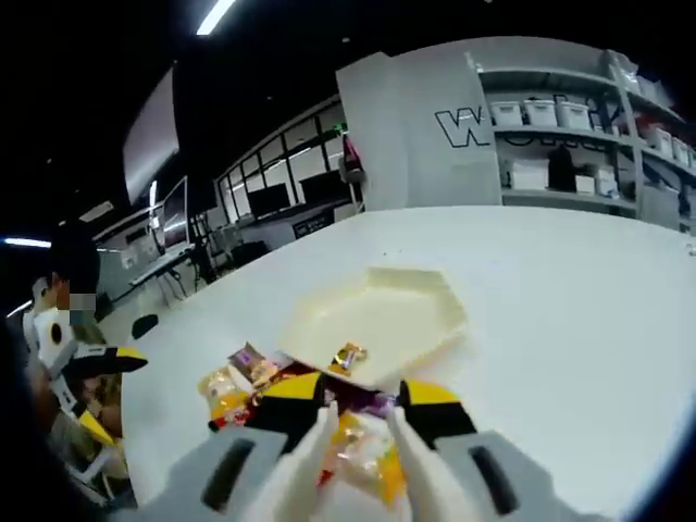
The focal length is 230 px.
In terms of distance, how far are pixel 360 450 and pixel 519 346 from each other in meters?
0.178

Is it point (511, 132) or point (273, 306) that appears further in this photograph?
point (511, 132)

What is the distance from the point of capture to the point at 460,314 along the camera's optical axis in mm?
207

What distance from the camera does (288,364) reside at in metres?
0.231

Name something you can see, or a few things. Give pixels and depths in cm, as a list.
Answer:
- cream hexagonal paper tray (381,317): 28.2 cm

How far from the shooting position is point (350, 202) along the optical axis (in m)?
2.644

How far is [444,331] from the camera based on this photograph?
221mm

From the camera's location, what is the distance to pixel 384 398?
0.543ft

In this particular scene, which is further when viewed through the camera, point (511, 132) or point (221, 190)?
point (221, 190)

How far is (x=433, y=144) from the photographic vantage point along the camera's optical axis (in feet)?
7.019

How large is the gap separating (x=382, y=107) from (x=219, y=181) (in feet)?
15.343

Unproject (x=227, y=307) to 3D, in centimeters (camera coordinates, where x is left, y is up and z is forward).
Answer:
(27.9, -6.9, 42.3)

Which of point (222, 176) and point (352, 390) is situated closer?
point (352, 390)

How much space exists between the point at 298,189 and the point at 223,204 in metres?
2.415

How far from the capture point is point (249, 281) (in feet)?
1.805

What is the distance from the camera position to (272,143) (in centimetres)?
375.3

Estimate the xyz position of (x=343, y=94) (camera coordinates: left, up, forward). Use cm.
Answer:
(20.2, 223.7, 216.7)

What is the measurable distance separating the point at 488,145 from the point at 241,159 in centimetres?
487.8
